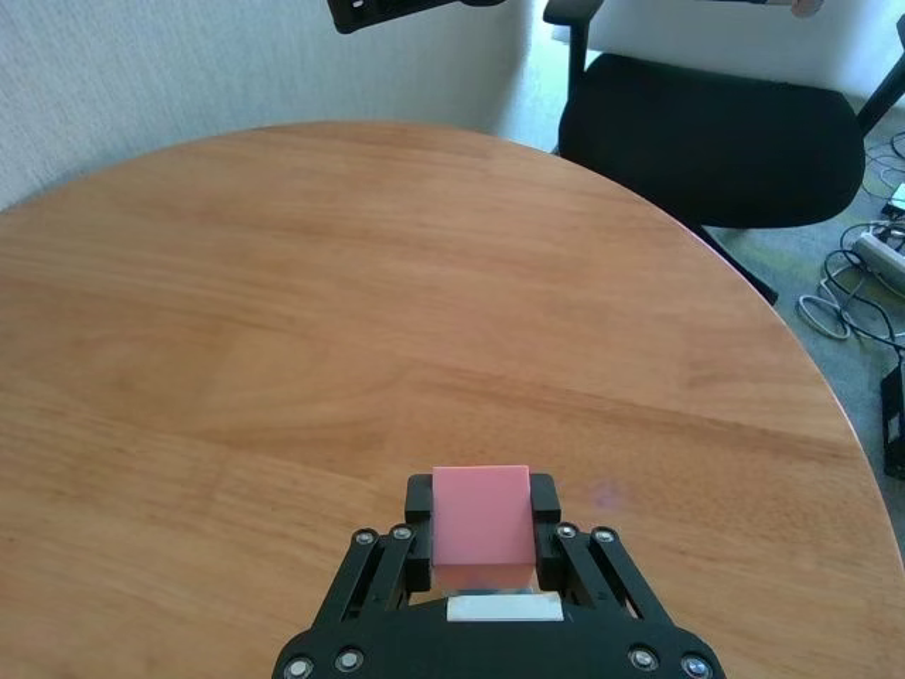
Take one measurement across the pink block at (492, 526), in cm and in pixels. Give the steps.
True size ≈ 2.8 cm
Edge pixels: (435, 528), (532, 526)
Size in pixels = √((532 - 435)² + (528 - 526)²) = 97 px
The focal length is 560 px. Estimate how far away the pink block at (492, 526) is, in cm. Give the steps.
Depth = focal length × true size / size in pixels = 560 × 2.8 / 97 = 16.2 cm
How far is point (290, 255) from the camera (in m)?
0.37
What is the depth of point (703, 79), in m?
1.11
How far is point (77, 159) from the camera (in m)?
0.44
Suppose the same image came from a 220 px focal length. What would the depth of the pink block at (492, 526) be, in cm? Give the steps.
Depth = focal length × true size / size in pixels = 220 × 2.8 / 97 = 6.4 cm
